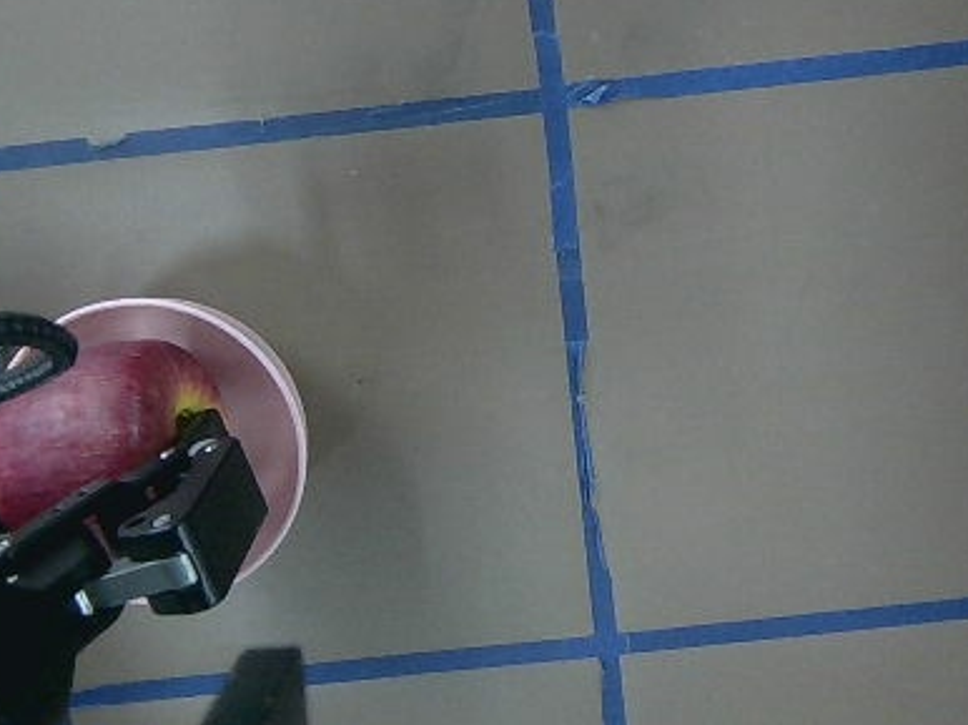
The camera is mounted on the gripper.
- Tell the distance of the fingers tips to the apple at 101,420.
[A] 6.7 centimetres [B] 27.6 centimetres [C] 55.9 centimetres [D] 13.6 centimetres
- [B]
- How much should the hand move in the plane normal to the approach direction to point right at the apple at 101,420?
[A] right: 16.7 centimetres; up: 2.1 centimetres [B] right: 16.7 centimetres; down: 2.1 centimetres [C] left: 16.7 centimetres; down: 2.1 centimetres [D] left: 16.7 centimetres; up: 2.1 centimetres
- [C]
